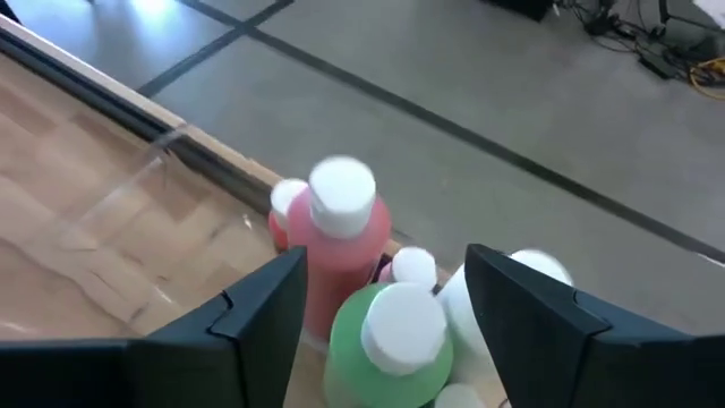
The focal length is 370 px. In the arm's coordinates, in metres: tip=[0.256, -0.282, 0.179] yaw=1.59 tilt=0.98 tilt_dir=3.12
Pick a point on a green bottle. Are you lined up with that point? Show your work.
Green bottle: pixel (385, 339)
Where the gripper would land if lowered vertically: (387, 290)
Gap right in the picture ≈ -0.001 m
Gap up in the picture ≈ -0.015 m
Picture right, in the arm's axes = (cos(yaw), sin(yaw)) = (cos(1.59), sin(1.59)) = (-0.019, 1.000)
Picture up, in the arm's axes = (-sin(yaw), cos(yaw)) = (-1.000, -0.019)
Move = gap right × picture right + gap up × picture up = -0.001 × (-0.019, 1.000) + (-0.015) × (-1.000, -0.019) = (0.015, -0.001) m
New position = tip + move = (0.256, -0.282) + (0.015, -0.001) = (0.271, -0.283) m
Distance to move = √(0.015² + (-0.001)²) = 0.015 m
Lined up (within 0.02 m)? 0.015 < 0.02, so yes
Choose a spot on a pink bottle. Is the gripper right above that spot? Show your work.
Pink bottle: pixel (338, 231)
Where the gripper would land if lowered vertically: (387, 290)
Gap right in the picture ≈ -0.018 m
Gap up in the picture ≈ 0.031 m
Picture right, in the arm's axes = (cos(yaw), sin(yaw)) = (cos(1.59), sin(1.59)) = (-0.019, 1.000)
Picture up, in the arm's axes = (-sin(yaw), cos(yaw)) = (-1.000, -0.019)
Move = gap right × picture right + gap up × picture up = -0.018 × (-0.019, 1.000) + 0.031 × (-1.000, -0.019) = (-0.031, -0.019) m
New position = tip + move = (0.256, -0.282) + (-0.031, -0.019) = (0.225, -0.301) m
Distance to move = √((-0.031)² + (-0.019)²) = 0.036 m
Lined up (within 0.02 m)? 0.036 ≥ 0.02, so no
